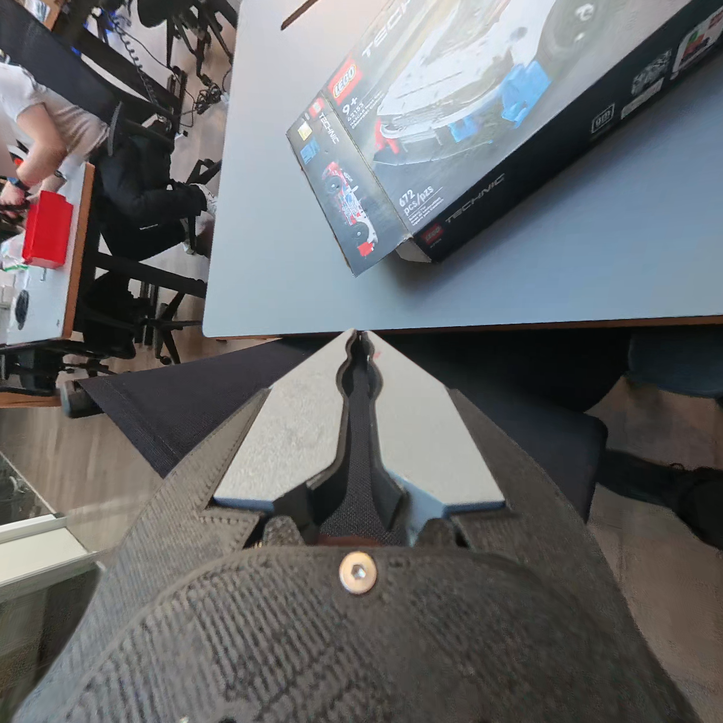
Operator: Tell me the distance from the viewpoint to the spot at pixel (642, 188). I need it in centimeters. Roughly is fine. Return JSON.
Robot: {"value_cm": 25}
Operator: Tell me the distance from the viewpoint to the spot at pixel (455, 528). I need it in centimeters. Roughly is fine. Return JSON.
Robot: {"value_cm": 6}
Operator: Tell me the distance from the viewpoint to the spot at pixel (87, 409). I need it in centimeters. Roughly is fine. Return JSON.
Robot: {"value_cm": 31}
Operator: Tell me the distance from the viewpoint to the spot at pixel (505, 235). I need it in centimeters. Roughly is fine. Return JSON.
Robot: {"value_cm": 31}
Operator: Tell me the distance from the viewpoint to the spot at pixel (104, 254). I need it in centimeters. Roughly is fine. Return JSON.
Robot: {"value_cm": 136}
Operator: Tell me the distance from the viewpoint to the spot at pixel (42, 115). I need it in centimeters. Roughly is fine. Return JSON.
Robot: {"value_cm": 129}
